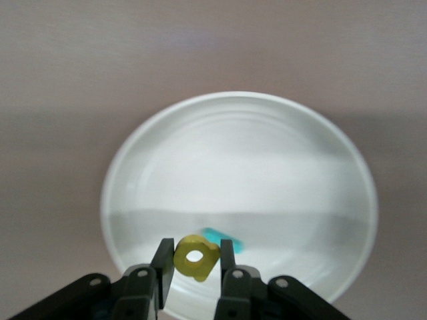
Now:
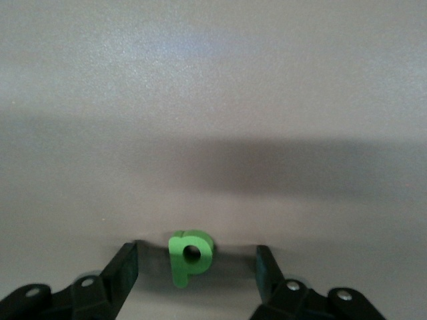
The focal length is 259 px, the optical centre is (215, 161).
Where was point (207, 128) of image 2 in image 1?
out of view
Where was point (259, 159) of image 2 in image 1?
out of view
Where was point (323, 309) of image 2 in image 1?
on the gripper
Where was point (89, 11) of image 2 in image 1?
out of view
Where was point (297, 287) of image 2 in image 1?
on the gripper
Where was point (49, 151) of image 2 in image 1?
out of view
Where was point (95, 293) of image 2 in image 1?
on the gripper
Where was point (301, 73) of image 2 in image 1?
out of view
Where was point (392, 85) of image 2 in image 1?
out of view
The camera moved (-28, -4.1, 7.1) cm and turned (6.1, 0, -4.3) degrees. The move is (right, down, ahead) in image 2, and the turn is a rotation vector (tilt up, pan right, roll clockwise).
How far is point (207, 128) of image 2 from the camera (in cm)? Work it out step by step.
In image 1: out of view, so can't triangulate
Depth by eye ≈ 13.9 cm
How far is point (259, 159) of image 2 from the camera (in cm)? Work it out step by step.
In image 1: out of view, so can't triangulate
Depth by eye ≈ 14.0 cm
